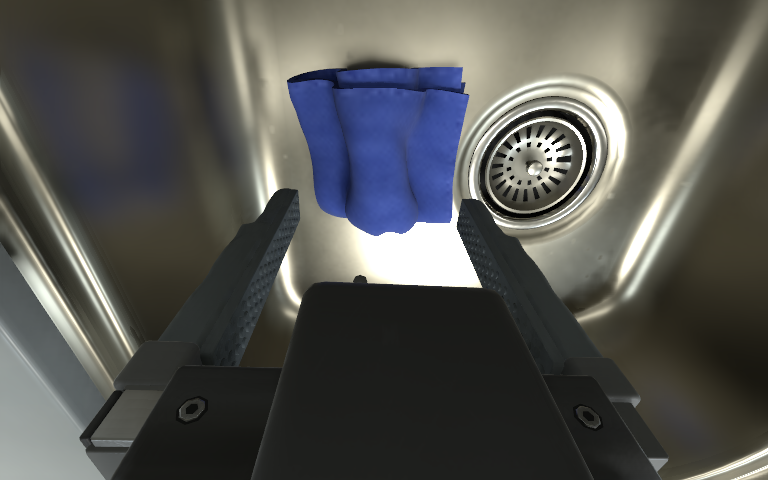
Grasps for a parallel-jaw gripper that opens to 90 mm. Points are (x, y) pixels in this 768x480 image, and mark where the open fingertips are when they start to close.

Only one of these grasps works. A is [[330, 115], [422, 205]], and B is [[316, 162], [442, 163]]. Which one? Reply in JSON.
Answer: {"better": "B", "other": "slips"}

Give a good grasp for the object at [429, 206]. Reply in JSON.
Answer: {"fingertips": [[330, 92], [476, 91]]}

